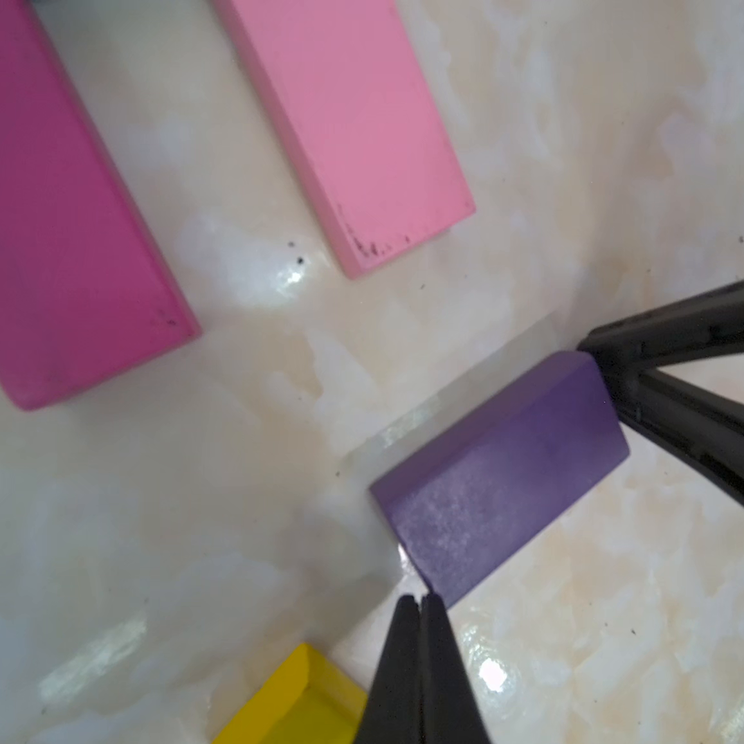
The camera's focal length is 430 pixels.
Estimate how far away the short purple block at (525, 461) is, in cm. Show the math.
Real span ≈ 5.9 cm
Edge pixels: (406, 548), (609, 400)
Span in the image = √((609 - 406)² + (548 - 400)²) = 251 px
Distance from the camera = focal length · real span / span in the image = 430 · 5.9 / 251 = 10.1 cm
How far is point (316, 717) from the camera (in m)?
0.088
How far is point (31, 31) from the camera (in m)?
0.066
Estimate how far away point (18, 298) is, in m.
0.068
